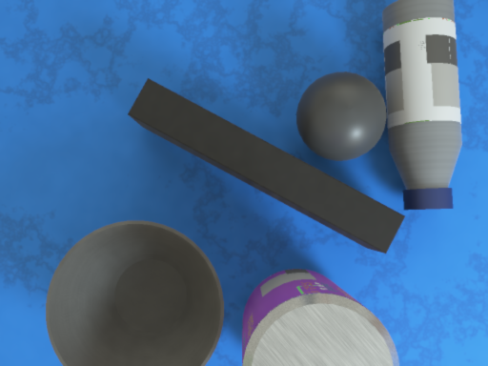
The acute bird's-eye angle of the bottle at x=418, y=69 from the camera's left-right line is 88 degrees.
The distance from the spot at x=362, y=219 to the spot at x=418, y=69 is 10 centimeters.
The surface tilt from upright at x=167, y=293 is 90 degrees.
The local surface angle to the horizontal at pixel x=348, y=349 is 0 degrees.
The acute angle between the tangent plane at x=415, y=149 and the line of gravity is 49 degrees.
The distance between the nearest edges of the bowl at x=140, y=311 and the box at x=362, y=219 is 5 centimeters.
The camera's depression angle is 86 degrees.
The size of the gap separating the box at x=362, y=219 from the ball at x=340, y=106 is 1 centimeter.
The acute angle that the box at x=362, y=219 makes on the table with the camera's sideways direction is 28 degrees.
